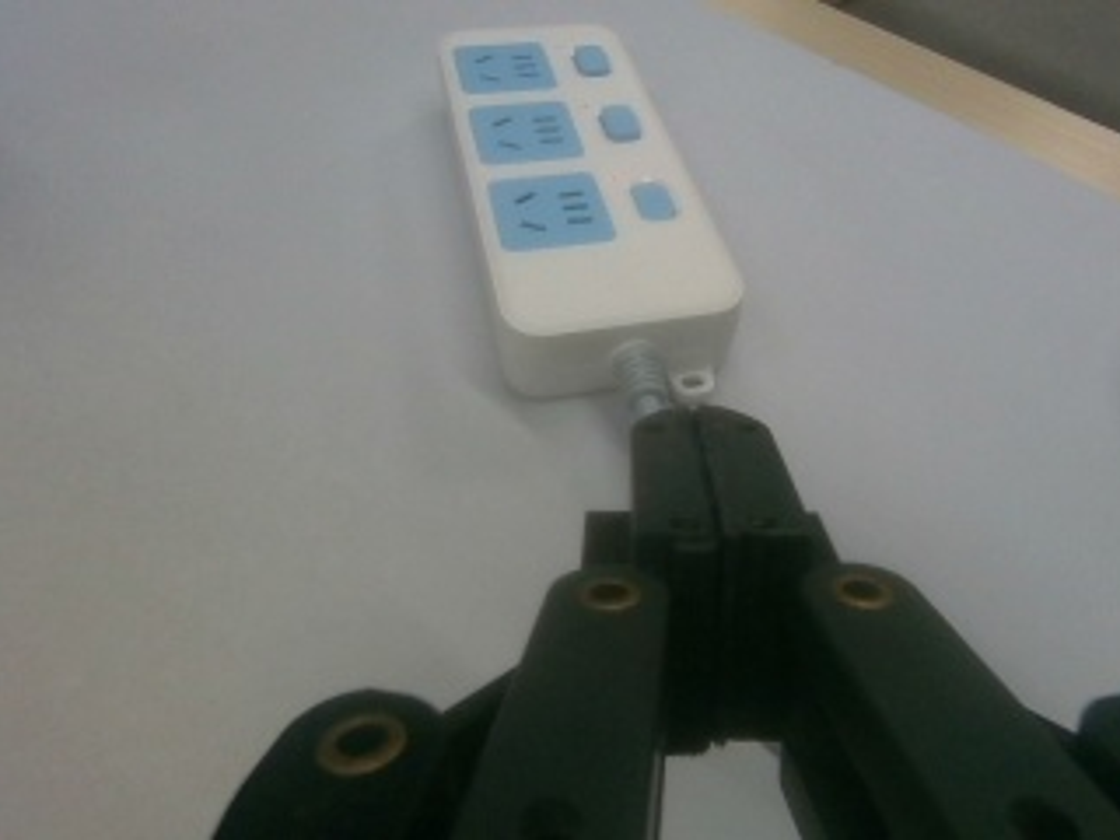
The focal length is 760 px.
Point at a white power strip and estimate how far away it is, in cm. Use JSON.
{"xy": [614, 271], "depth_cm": 21.8}
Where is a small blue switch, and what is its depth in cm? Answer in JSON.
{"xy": [617, 117], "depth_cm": 26.3}
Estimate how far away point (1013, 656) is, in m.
0.190
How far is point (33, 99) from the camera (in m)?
0.292
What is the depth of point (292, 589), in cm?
18.5
